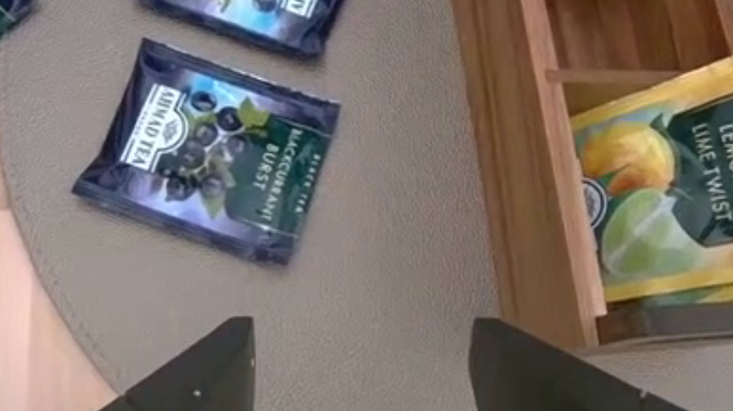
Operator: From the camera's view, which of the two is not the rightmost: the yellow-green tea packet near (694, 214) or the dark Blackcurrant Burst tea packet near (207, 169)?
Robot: the dark Blackcurrant Burst tea packet
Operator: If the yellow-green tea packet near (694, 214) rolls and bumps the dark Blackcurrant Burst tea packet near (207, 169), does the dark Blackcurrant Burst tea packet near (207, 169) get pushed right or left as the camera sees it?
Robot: left
